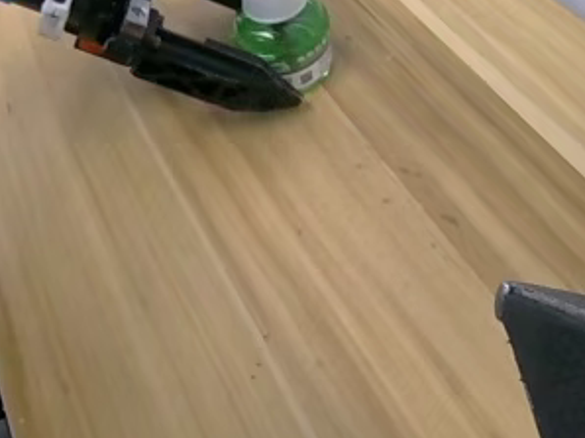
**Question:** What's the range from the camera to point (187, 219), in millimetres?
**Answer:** 320 mm.

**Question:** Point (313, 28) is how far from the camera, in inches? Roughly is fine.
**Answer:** 14 in.

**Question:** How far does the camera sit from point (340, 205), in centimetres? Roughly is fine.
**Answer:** 31 cm.

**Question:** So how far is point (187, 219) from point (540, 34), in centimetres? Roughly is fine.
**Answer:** 17 cm.

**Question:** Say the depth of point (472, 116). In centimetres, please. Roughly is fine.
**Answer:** 33 cm.

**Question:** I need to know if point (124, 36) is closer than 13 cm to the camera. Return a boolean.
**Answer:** False

